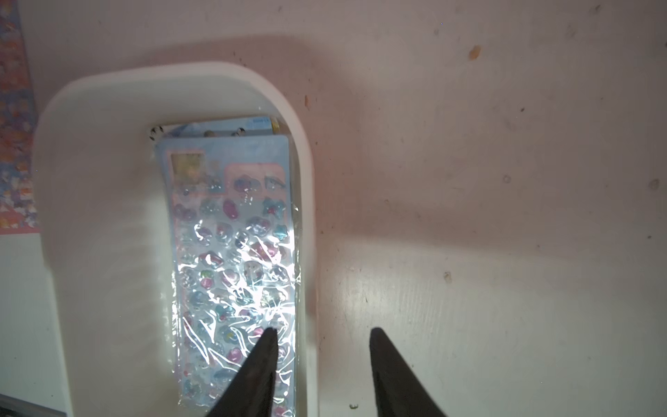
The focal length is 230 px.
the stickers at (235, 253) camera distance ... 18.6cm
distance between the surface at (525, 337) and the stickers at (235, 253) ... 21.7cm
depth of the surface at (458, 140) ... 15.8cm
the surface at (105, 288) distance to camera ... 17.0cm
the surface at (525, 337) range from camera ... 16.1cm
